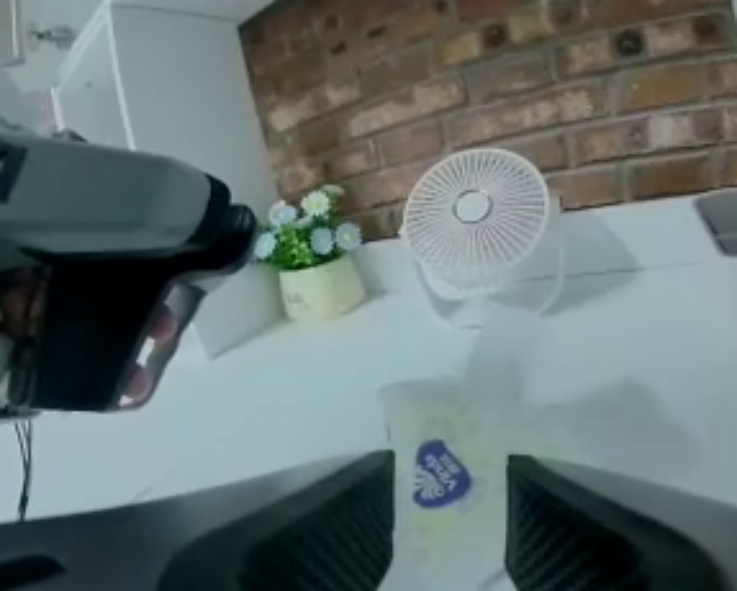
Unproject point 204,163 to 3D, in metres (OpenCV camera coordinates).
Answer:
(-0.247, -0.189, 0.553)

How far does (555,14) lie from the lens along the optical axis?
1.294 feet

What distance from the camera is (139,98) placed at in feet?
1.544

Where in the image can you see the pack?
[440,484]

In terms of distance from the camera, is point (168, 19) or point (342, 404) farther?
point (168, 19)

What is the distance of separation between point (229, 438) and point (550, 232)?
1.183 feet

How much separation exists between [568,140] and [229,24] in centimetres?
58.7

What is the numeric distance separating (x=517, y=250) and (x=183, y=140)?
0.482 meters

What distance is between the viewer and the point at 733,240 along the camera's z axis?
236 millimetres

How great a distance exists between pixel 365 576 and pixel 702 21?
23.93 inches

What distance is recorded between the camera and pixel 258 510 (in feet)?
0.255

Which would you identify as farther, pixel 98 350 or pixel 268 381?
pixel 268 381

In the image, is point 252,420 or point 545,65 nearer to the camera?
point 252,420

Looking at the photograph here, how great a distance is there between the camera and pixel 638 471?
0.176m

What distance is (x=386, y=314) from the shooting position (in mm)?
526

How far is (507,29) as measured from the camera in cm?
43.8

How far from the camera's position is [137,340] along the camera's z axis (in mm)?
141

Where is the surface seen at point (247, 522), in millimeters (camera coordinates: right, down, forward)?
(-25, 44, 72)
